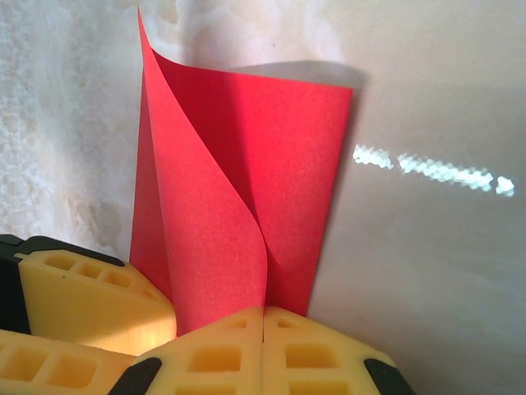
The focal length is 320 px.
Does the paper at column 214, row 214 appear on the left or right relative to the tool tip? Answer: Left
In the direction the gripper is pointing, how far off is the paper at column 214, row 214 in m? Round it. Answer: About 0.02 metres
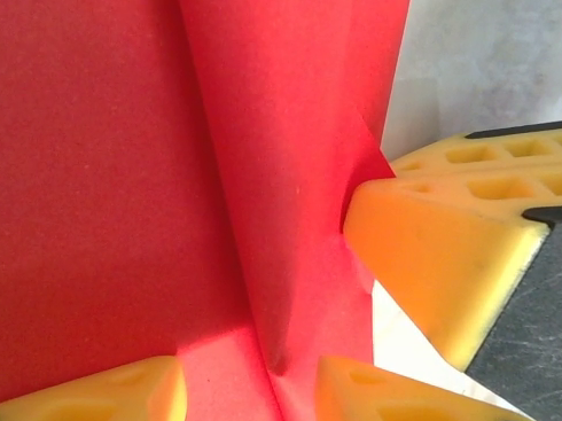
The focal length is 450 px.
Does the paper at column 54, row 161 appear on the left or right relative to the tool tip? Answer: Left
